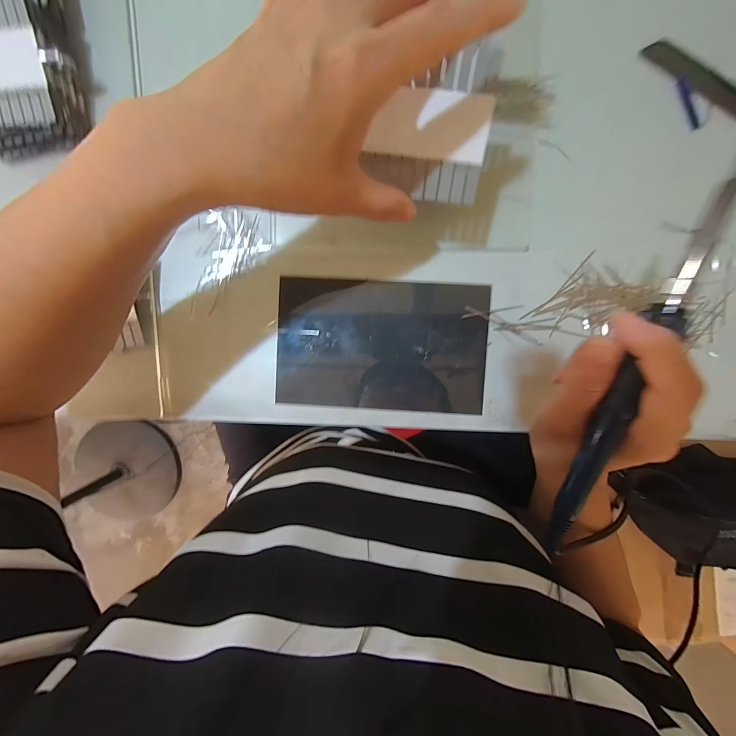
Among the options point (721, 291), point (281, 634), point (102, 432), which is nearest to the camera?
point (281, 634)

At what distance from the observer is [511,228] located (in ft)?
0.815

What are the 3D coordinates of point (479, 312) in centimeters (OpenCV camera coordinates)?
(9.0, -4.5, 25.1)

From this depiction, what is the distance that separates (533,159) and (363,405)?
23.6cm

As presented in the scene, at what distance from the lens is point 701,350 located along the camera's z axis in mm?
245

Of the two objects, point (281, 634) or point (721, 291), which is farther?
point (721, 291)

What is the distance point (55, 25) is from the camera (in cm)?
23.4

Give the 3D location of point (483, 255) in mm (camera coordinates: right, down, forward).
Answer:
(93, -90, 251)

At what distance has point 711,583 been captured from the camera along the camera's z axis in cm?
49.0

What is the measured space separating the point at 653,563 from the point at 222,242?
74.7 cm

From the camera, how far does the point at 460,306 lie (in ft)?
0.825

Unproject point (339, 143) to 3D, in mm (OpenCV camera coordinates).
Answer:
(-13, -99, 137)

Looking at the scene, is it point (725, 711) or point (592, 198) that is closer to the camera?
point (592, 198)

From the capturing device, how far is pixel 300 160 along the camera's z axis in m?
0.134

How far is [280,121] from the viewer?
0.124m

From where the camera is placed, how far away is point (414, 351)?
256 mm

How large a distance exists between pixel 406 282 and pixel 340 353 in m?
0.079

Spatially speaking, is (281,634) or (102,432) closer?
(281,634)

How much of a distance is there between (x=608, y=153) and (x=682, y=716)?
0.377 meters

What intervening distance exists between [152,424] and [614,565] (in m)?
1.177

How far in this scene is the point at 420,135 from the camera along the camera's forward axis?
185 mm

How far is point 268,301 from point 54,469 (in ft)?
0.598

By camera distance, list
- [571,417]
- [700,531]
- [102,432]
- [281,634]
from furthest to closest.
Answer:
[102,432]
[700,531]
[571,417]
[281,634]
